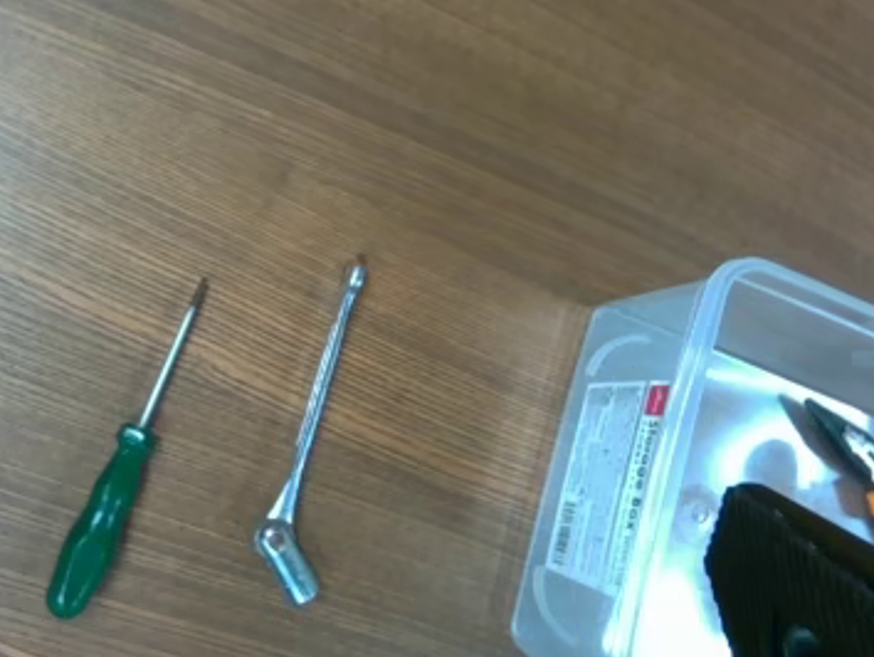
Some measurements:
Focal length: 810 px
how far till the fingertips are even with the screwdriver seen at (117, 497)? Approximately 6.5 in
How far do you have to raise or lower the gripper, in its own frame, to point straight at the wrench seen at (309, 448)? 6.2 in down
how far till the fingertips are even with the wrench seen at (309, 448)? Approximately 7.8 in
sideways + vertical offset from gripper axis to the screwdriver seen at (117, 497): 3.4 in to the left / 6.1 in down
